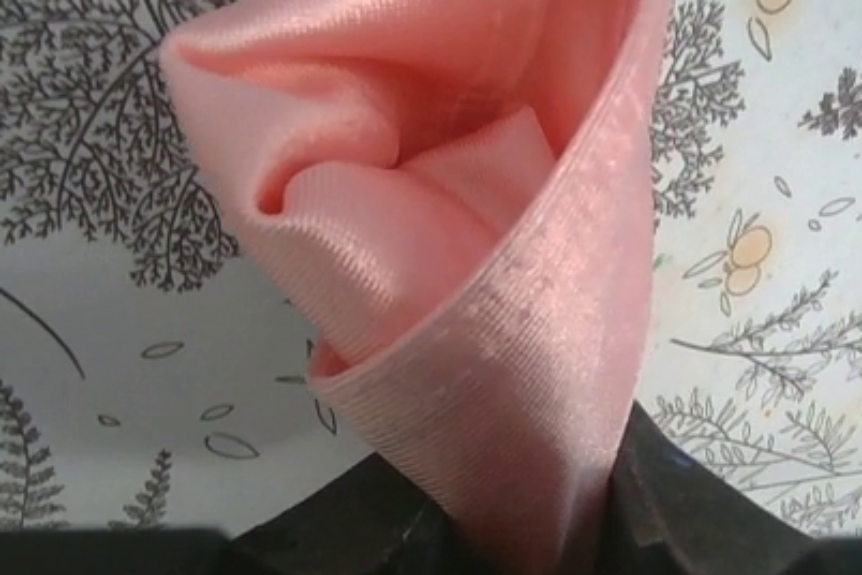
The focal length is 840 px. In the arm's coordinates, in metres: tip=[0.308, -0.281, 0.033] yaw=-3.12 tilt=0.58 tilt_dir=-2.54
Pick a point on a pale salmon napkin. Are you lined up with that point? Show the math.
Pale salmon napkin: at (414, 116)
Where the gripper would land: (508, 351)
Offset right in the picture ≈ -0.025 m
Offset up in the picture ≈ 0.061 m
Picture right, in the arm's axes = (cos(yaw), sin(yaw)) = (cos(-3.12), sin(-3.12)) = (-1.000, -0.022)
Picture up, in the arm's axes = (-sin(yaw), cos(yaw)) = (0.022, -1.000)
Move = offset right × picture right + offset up × picture up = -0.025 × (-1.000, -0.022) + 0.061 × (0.022, -1.000) = (0.026, -0.060) m
New position = tip + move = (0.308, -0.281) + (0.026, -0.060) = (0.334, -0.341) m
Distance to move = √(0.026² + (-0.060)²) = 0.065 m
Lined up (within 0.02 m)? 0.065 ≥ 0.02, so no
